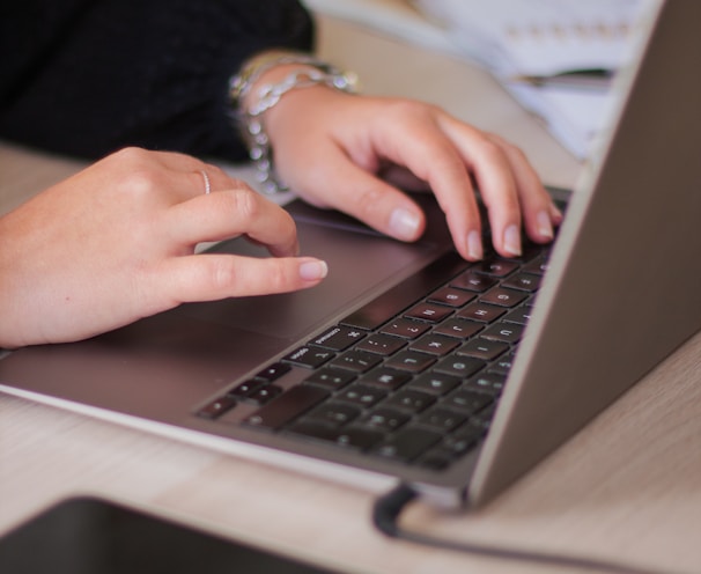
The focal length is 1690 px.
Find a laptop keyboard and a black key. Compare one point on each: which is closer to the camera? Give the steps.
Laptop keyboard: pixel (406, 363), depth ≈ 69.7 cm
Black key: pixel (406, 293), depth ≈ 77.7 cm
Compare the depths: 69.7 < 77.7
Answer: laptop keyboard
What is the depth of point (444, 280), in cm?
79.0
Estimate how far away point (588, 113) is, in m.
0.990
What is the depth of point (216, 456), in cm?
66.7
